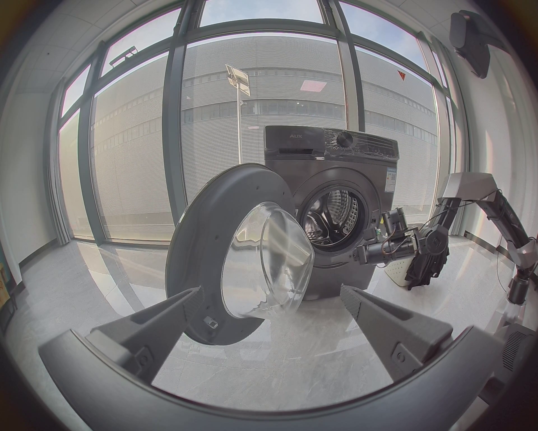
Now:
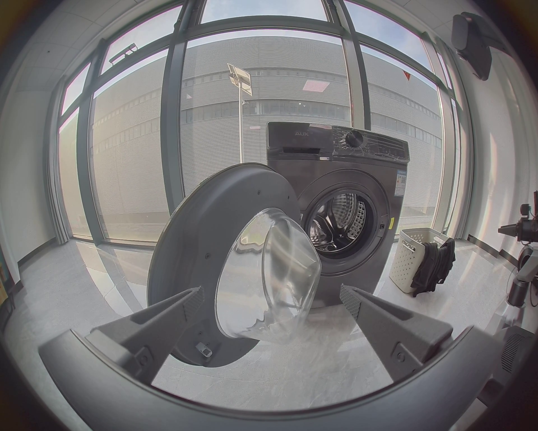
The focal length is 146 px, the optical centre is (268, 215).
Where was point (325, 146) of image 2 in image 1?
[318, 147]
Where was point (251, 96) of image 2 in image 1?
[249, 97]
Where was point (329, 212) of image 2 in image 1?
[325, 209]
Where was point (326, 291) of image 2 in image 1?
[322, 284]
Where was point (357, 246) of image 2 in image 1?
[350, 240]
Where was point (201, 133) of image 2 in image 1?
[201, 133]
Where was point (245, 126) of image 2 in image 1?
[244, 126]
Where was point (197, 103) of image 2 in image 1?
[197, 103]
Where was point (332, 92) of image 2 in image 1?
[329, 91]
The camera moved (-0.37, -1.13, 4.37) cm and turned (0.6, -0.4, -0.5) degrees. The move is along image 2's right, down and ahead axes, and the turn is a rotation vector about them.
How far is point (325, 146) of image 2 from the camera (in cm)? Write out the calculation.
In image 1: (318, 147)
Lens distortion: too large to triangulate
Estimated depth ≈ 41.8 cm
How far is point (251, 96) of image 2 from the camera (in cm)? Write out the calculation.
In image 1: (249, 97)
Lens distortion: too large to triangulate
Estimated depth ≈ 90.3 cm
